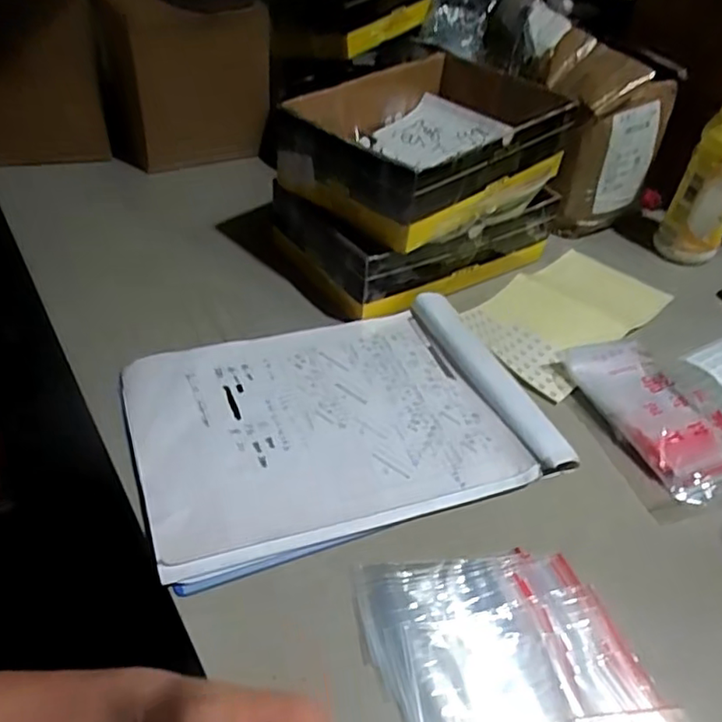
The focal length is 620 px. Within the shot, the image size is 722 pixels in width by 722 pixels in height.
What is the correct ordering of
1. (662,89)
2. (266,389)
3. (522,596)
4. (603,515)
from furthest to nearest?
(662,89) → (266,389) → (603,515) → (522,596)

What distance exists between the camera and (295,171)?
60.3 centimetres

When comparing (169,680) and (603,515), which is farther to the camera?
(603,515)

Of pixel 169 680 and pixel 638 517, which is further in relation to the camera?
pixel 638 517

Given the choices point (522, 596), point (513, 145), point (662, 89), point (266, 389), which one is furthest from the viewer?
point (662, 89)

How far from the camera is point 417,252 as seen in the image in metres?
0.578

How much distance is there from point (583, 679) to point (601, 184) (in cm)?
53.8

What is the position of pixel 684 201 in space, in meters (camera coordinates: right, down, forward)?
(0.343, -0.164, 0.705)

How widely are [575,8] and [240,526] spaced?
782 mm

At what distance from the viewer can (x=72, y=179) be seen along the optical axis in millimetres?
765

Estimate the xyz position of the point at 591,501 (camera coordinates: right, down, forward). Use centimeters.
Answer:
(17.4, 10.9, 46.8)

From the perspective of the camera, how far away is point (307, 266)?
2.096ft

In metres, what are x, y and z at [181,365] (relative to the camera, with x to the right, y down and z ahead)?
(-0.155, 0.007, 0.525)

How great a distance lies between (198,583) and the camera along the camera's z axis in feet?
1.250

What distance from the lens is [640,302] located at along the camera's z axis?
674mm

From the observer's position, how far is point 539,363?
57.4 cm

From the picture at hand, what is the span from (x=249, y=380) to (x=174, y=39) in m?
0.475

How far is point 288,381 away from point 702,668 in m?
0.362

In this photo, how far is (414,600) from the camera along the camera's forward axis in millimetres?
385

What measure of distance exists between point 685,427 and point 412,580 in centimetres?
25.0

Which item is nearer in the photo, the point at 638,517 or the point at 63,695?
the point at 63,695

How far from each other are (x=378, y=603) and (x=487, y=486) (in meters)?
0.127

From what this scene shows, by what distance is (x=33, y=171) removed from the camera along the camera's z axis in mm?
762
